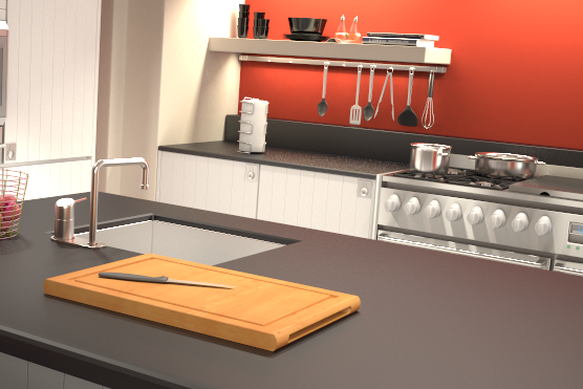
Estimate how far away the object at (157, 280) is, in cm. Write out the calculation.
Edges: (99, 275), (231, 285)
Actual size ≈ 28.7 cm
Apparent size = √((231 − 99)² + (285 − 275)²) = 132 px
Focal length ≈ 930 px
Distance = focal length × actual size / apparent size = 930 × 28.7 / 132 = 202.2 cm
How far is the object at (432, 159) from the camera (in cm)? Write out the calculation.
Edges: (409, 159), (449, 159)
Actual size ≈ 19.5 cm
Apparent size = 449 − 409 = 40 px
Distance = focal length × actual size / apparent size = 930 × 19.5 / 40 = 453.4 cm
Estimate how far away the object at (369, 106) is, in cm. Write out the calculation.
Edges: (371, 65), (370, 119)
Actual size ≈ 31.1 cm
Apparent size = √((371 − 370)² + (119 − 65)²) = 54 px
Distance = focal length × actual size / apparent size = 930 × 31.1 / 54 = 535.6 cm
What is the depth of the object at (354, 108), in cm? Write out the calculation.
Edges: (359, 63), (359, 125)
Actual size ≈ 36.3 cm
Apparent size = 125 − 63 = 62 px
Distance = focal length × actual size / apparent size = 930 × 36.3 / 62 = 544.5 cm
